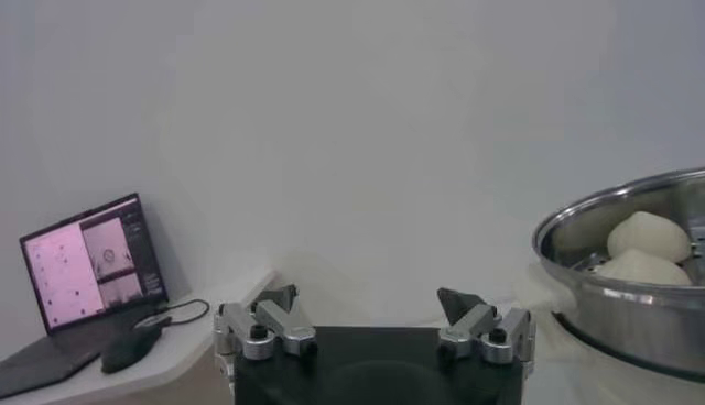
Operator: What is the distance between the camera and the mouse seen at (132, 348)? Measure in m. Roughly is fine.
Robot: approximately 0.53 m
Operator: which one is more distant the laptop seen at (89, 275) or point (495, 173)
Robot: the laptop seen at (89, 275)
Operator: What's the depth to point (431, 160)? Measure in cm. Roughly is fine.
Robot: approximately 69 cm
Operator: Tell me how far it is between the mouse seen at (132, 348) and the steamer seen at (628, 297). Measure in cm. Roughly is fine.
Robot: approximately 61 cm
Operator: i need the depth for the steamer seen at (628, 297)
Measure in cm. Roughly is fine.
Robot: approximately 27 cm
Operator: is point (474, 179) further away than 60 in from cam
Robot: no
